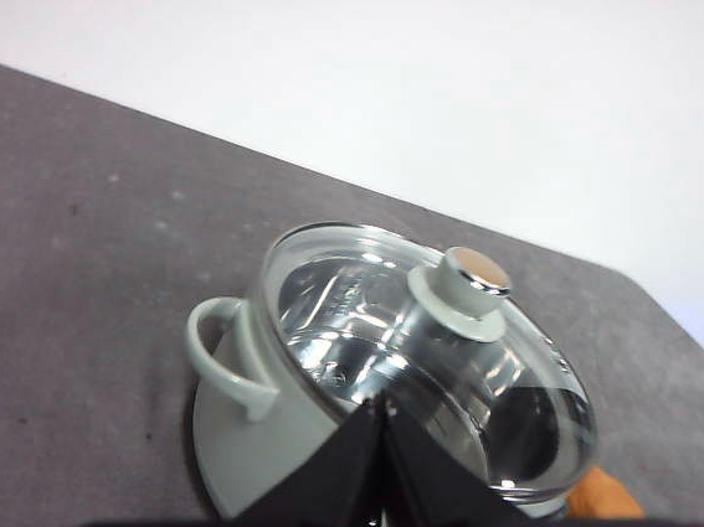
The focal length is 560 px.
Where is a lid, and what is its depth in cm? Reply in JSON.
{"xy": [375, 310], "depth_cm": 44.1}
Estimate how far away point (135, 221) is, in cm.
54.1
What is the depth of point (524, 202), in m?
1.01
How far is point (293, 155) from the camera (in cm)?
82.3
